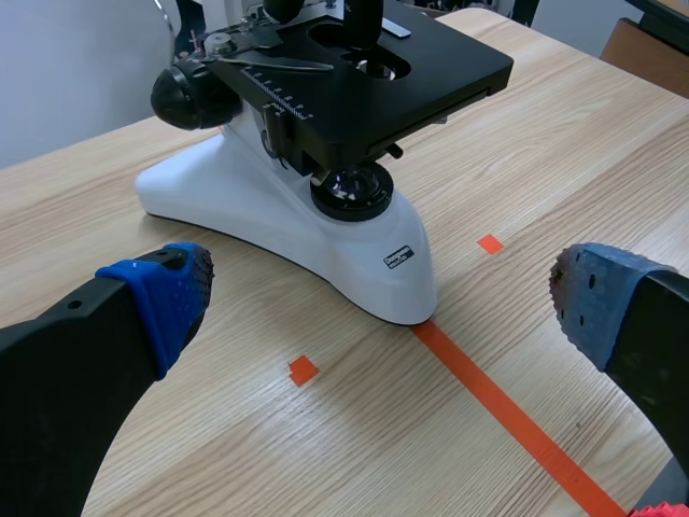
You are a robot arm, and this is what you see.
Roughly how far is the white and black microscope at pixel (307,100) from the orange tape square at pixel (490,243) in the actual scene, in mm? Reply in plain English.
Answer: About 249 millimetres.
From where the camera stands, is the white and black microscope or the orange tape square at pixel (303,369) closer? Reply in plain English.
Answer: Pretty sure it's the white and black microscope.
